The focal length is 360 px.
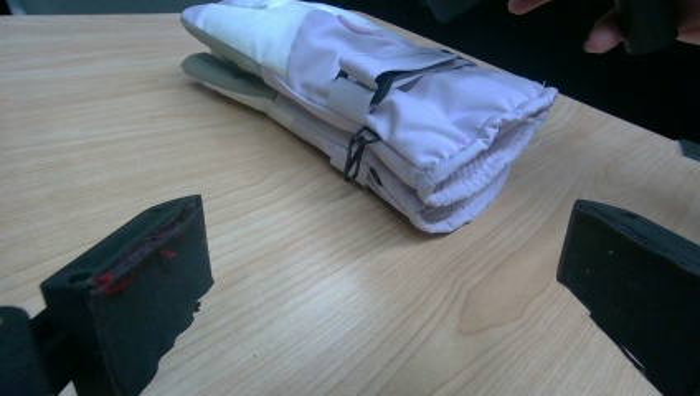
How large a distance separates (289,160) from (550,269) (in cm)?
16.0

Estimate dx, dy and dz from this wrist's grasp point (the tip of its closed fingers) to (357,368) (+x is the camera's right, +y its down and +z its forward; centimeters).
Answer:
(-0.7, 5.4, 1.5)

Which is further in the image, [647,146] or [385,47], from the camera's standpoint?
[647,146]

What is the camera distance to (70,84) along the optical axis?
0.26 m

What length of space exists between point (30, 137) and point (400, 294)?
0.22m

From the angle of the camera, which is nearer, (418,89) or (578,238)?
(578,238)

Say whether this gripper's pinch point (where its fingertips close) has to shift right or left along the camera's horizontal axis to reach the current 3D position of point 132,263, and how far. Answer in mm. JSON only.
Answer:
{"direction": "left", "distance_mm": 46}

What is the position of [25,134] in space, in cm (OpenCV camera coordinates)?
(-18.7, -3.7, 20.4)

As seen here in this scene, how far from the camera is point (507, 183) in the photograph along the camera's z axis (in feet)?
0.81

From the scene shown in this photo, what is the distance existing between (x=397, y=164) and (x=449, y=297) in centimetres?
6.5

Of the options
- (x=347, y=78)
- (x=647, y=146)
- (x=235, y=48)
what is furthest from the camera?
(x=647, y=146)

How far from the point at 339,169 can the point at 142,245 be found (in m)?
0.16

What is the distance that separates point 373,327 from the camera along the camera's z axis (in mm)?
143

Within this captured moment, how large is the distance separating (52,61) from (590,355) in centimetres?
40.1

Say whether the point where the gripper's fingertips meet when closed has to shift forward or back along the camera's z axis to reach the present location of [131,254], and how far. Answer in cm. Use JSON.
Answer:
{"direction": "back", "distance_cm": 5.2}

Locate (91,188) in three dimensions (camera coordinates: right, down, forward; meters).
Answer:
(-0.130, -0.005, 0.178)

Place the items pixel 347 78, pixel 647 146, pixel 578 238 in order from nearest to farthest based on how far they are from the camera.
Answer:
pixel 578 238, pixel 347 78, pixel 647 146

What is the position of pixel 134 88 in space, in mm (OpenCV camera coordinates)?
(-163, -83, 269)

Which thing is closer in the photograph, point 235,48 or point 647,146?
point 235,48

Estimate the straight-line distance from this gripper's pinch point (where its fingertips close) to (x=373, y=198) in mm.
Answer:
96

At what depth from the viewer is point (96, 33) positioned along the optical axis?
13.55 inches

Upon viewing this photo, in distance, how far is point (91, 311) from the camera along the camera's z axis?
0.05 m

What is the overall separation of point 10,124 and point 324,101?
0.613 ft

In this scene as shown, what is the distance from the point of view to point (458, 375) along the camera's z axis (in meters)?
0.13

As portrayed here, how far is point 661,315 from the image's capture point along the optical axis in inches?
2.56

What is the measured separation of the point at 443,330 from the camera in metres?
0.15

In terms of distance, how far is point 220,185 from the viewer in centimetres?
19.7
